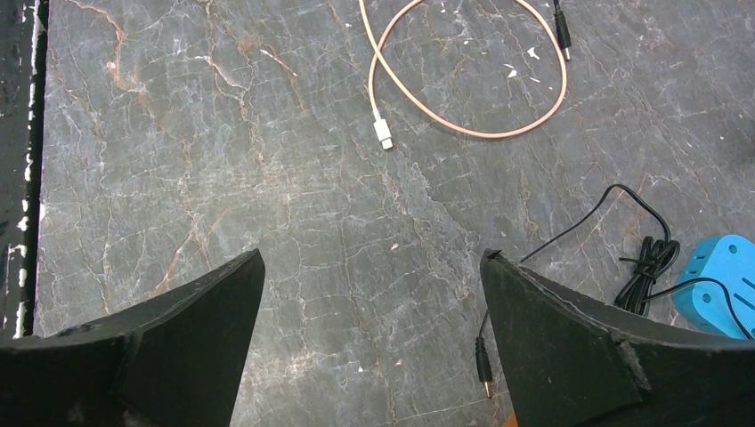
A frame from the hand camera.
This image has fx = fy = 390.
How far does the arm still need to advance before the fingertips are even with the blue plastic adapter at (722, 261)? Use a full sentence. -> The remaining forward travel before the fingers are even with the blue plastic adapter at (722, 261) is 52 millimeters.
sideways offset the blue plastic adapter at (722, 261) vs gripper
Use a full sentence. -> Measured sideways from the fingers, the position of the blue plastic adapter at (722, 261) is 228 millimeters to the right.
